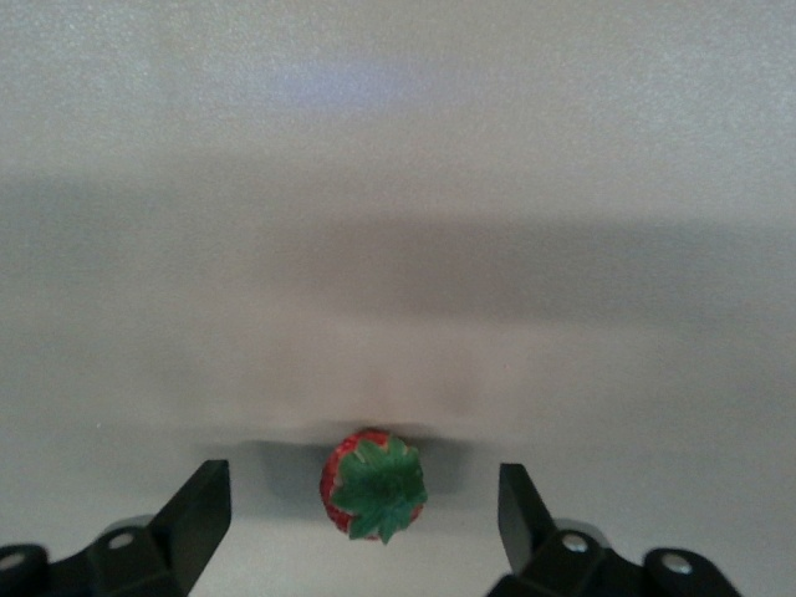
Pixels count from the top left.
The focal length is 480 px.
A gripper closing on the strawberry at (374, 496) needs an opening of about 3.1 cm.
